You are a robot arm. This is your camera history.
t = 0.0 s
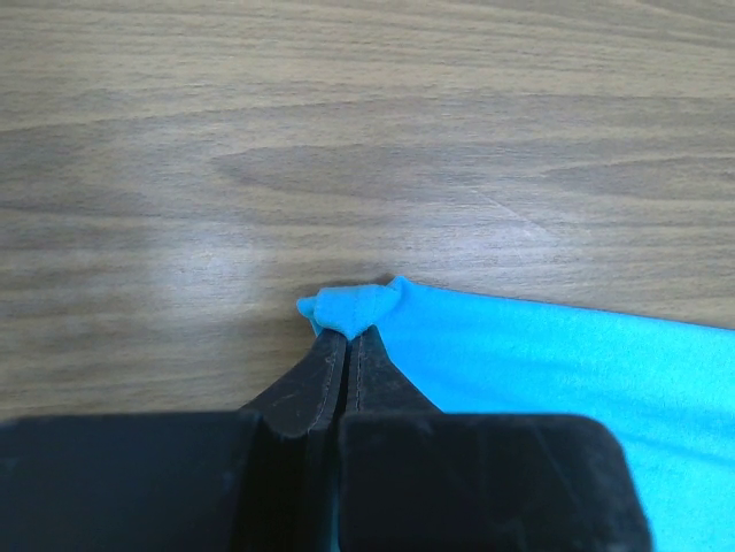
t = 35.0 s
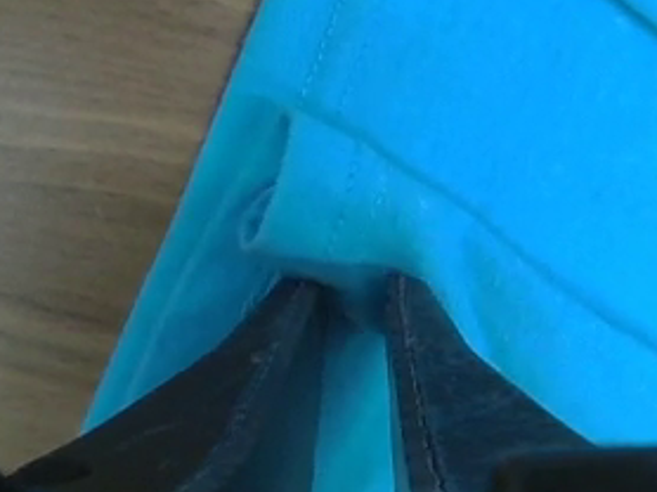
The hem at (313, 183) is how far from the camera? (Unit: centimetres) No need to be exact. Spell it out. Fifteen centimetres.
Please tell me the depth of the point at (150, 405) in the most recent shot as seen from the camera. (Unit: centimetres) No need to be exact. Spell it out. Nine centimetres.
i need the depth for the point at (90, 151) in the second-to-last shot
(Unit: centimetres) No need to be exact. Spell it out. Fourteen centimetres.
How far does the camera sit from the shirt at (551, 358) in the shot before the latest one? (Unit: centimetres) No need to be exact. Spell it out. Sixteen centimetres.
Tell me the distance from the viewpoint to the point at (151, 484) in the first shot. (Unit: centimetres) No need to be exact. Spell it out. Three centimetres.
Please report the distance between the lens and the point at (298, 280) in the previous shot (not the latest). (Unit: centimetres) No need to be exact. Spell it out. Fifteen centimetres.
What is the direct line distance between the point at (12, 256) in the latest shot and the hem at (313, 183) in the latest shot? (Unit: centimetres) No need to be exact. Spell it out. Five centimetres.
